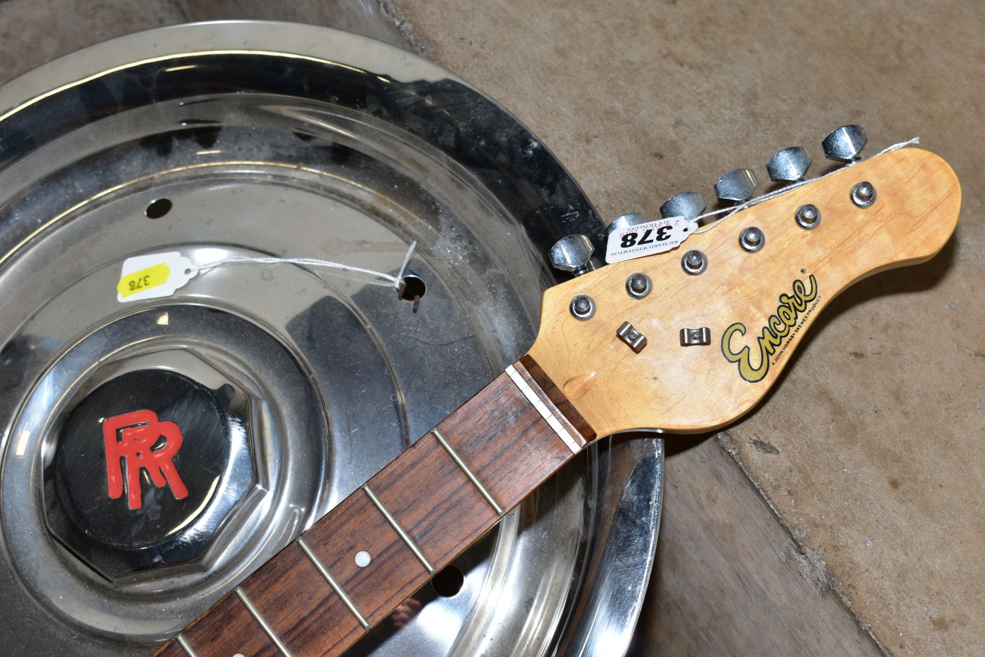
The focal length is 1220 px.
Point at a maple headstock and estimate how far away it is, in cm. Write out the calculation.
Location: (737, 299)
Edge pixels: (566, 393), (955, 177)
Size in pixels = sqrt((955 - 566)**2 + (393 - 177)**2) = 445 px
True size ~ 17.1 cm
Distance = focal length * true size / size in pixels = 1220 * 17.1 / 445 = 46.9 cm
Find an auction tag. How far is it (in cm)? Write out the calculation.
Location: (648, 238)
Edge pixels: (606, 251), (696, 224)
Size in pixels = sqrt((696 - 606)**2 + (251 - 224)**2) = 94 px
True size ~ 3.7 cm
Distance = focal length * true size / size in pixels = 1220 * 3.7 / 94 = 48.0 cm
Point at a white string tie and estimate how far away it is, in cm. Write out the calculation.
Location: (318, 262)
Edge pixels: (198, 266), (403, 270)
Size in pixels = sqrt((403 - 198)**2 + (270 - 266)**2) = 205 px
True size ~ 9.1 cm
Distance = focal length * true size / size in pixels = 1220 * 9.1 / 205 = 54.2 cm
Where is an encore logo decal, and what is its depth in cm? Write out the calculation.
Location: (773, 331)
Edge pixels: (739, 374), (817, 280)
Size in pixels = sqrt((817 - 739)**2 + (374 - 280)**2) = 122 px
True size ~ 4.7 cm
Distance = focal length * true size / size in pixels = 1220 * 4.7 / 122 = 47.0 cm
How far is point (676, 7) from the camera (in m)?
0.641
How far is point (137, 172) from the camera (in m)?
0.565
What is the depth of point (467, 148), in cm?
52.6
